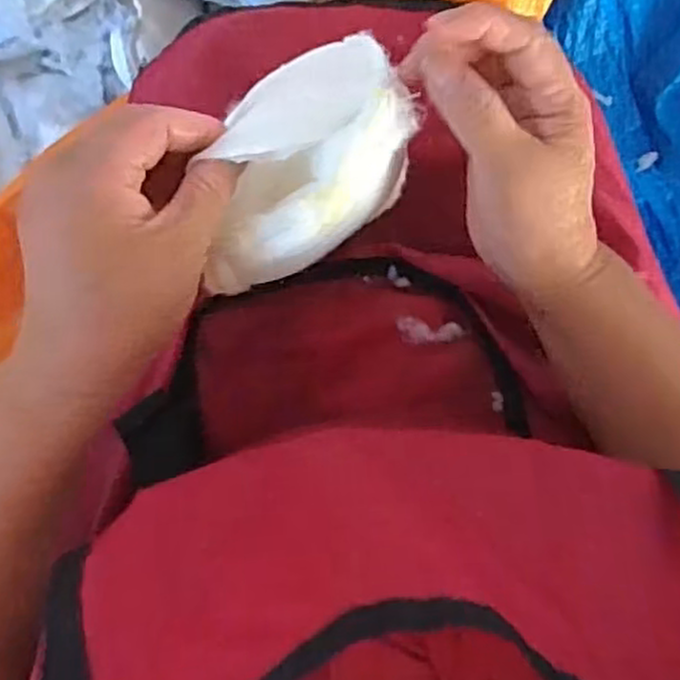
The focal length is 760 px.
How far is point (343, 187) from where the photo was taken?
0.319 metres

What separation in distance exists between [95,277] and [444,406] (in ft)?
0.734

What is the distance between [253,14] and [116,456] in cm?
30.0

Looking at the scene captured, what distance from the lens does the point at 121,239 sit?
0.287 meters

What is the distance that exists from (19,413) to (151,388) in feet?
0.406

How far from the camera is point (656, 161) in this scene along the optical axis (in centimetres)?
82.0

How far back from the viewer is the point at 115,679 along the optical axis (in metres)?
0.228

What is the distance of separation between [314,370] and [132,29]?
0.366 m

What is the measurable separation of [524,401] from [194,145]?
237 millimetres

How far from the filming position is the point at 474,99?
0.313 meters

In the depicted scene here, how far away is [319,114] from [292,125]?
14 millimetres

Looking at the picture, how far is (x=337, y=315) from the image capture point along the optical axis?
17.67 inches

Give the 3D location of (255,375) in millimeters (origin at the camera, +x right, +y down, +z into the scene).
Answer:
(-47, 18, 434)

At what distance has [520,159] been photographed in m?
0.323

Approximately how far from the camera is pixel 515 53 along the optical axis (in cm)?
31.1

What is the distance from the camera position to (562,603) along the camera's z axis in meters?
0.242

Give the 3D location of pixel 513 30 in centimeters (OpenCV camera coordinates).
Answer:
(7.3, -13.1, 30.5)

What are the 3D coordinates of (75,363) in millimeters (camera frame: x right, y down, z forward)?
(-100, 7, 296)
